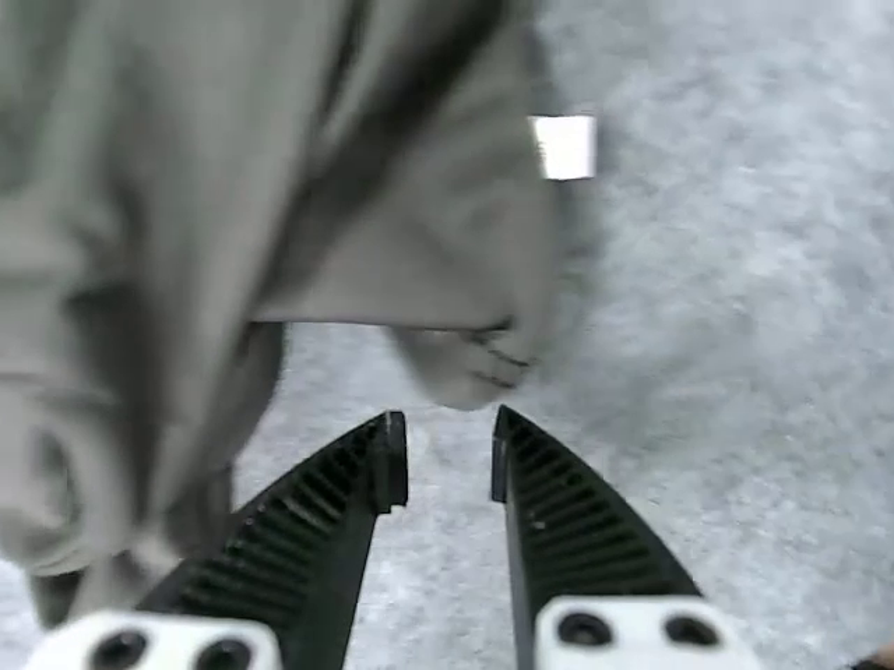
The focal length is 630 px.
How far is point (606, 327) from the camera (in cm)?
17.1
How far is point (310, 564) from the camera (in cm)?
8.8
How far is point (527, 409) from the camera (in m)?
0.176
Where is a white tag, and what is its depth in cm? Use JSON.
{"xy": [563, 148], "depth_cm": 16.2}
